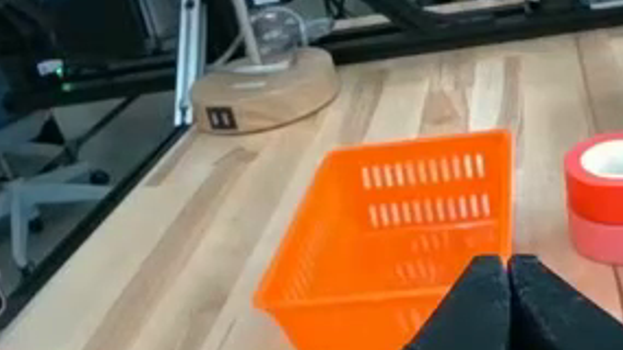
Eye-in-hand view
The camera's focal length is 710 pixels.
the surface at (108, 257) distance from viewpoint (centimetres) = 51.9
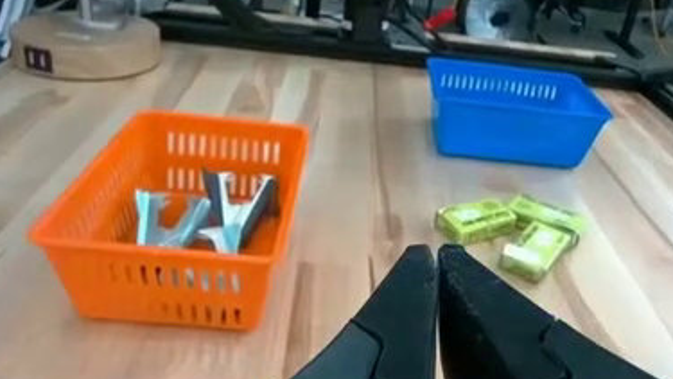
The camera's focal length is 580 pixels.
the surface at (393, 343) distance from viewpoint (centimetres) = 6.9
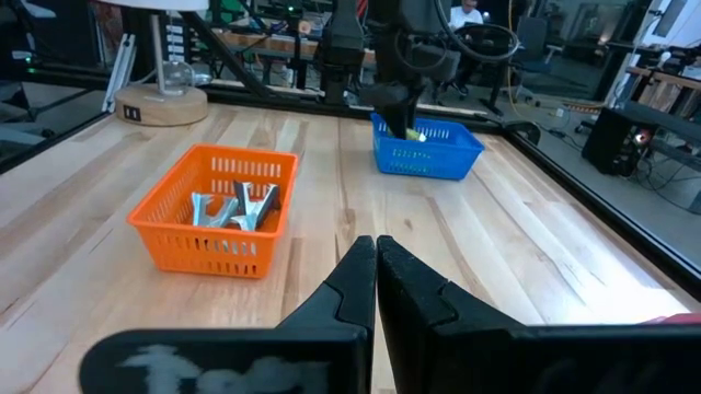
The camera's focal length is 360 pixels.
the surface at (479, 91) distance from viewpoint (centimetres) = 440.0
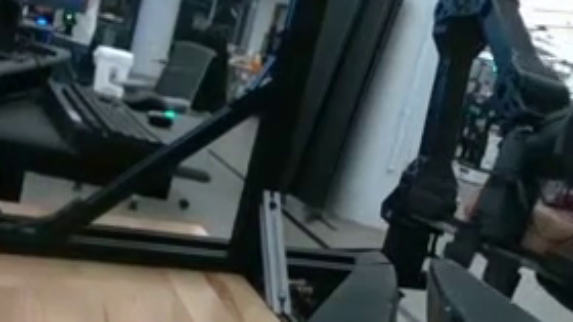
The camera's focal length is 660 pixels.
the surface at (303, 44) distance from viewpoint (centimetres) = 66.8
